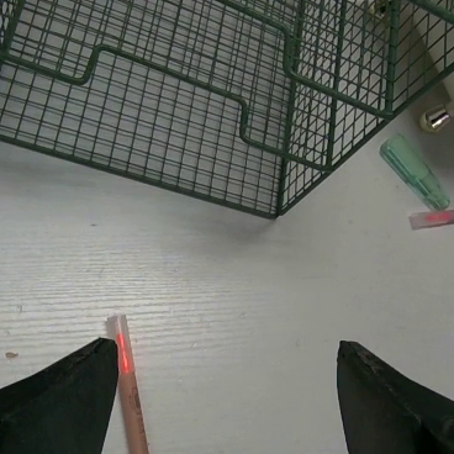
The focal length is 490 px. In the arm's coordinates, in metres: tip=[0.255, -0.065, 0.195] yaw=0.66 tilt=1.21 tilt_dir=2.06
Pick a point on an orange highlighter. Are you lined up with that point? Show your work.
Orange highlighter: at (119, 326)
Spot straight below the gripper: (121, 398)
Offset right in the image ≈ -0.005 m
Offset up in the image ≈ 0.047 m
Image right, in the arm's axes = (cos(yaw), sin(yaw)) = (cos(0.66), sin(0.66)) = (0.790, 0.613)
Image up, in the arm's axes = (-sin(yaw), cos(yaw)) = (-0.613, 0.790)
Move = offset right × image right + offset up × image up = -0.005 × (0.790, 0.613) + 0.047 × (-0.613, 0.790) = (-0.033, 0.034) m
Goal = tip + move = (0.255, -0.065) + (-0.033, 0.034) = (0.222, -0.031) m
Length of the move = √((-0.033)² + 0.034²) = 0.047 m
Lined up (within 0.02 m)? 0.047 ≥ 0.02, so no
